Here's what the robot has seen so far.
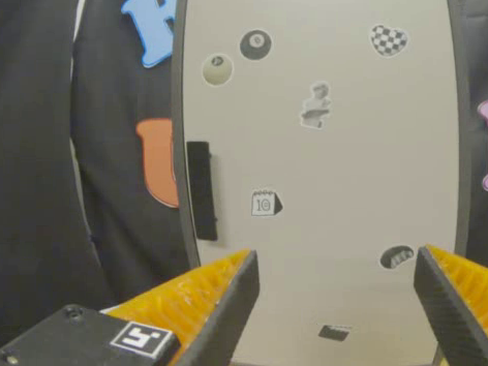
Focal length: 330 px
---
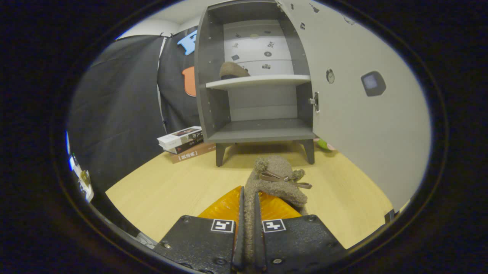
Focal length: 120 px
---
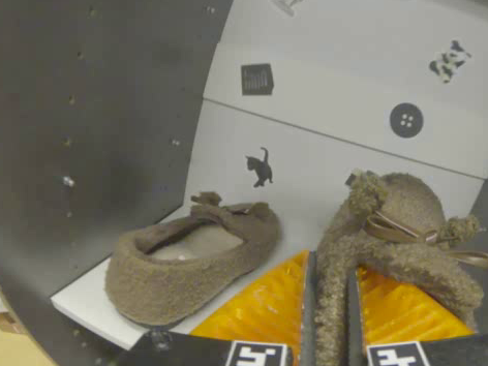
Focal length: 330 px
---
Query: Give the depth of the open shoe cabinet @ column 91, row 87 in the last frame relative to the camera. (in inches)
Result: 8.7 in
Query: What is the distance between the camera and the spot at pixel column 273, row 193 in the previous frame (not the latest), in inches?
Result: 4.6 in
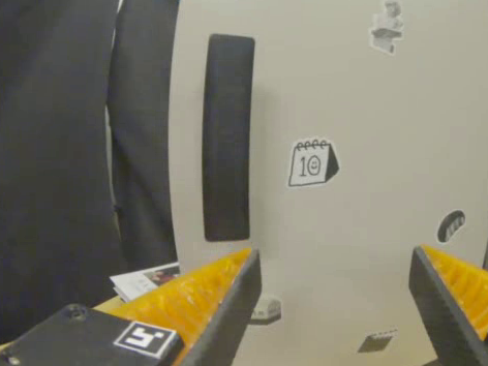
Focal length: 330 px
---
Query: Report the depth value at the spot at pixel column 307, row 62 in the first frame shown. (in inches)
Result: 15.2 in
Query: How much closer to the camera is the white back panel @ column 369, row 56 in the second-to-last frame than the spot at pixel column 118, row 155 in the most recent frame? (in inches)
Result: 30.5 in
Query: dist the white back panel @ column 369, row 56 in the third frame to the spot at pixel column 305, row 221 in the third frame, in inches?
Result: 9.3 in
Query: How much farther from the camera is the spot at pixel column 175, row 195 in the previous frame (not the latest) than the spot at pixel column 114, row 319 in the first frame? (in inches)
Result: 13.1 in
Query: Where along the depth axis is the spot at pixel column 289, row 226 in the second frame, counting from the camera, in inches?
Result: 2.1 in
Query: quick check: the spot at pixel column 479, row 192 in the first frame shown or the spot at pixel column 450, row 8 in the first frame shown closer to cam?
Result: the spot at pixel column 450, row 8 in the first frame shown
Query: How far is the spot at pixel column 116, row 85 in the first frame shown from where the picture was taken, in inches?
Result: 43.7 in
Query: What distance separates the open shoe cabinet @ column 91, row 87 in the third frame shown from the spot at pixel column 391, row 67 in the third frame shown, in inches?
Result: 11.7 in
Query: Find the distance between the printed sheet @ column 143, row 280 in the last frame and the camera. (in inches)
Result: 30.2 in
